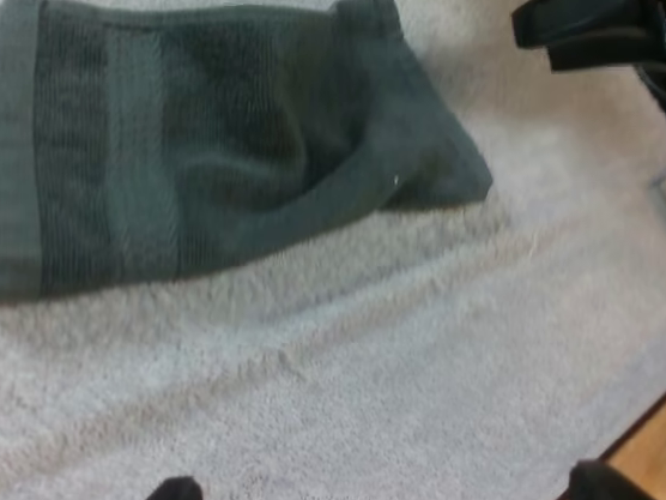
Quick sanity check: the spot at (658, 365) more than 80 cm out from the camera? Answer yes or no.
no
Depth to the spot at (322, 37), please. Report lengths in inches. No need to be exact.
16 in
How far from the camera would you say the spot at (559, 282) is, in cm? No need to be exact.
44 cm
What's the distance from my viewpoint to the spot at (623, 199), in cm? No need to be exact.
50 cm
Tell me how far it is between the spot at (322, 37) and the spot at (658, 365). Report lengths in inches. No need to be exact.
11 in
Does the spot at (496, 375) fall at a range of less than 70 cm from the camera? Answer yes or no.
yes
